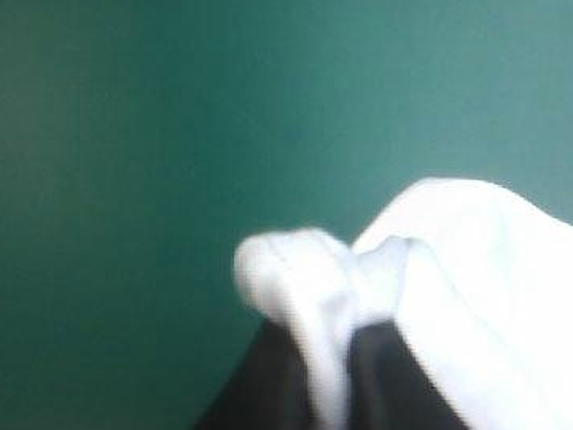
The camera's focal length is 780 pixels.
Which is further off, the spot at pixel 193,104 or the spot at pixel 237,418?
spot at pixel 193,104

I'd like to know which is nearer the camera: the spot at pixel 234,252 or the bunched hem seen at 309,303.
bunched hem seen at 309,303

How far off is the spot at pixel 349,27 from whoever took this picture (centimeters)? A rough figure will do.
29

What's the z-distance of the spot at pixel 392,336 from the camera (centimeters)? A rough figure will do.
10

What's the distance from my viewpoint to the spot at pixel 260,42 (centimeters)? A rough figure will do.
29

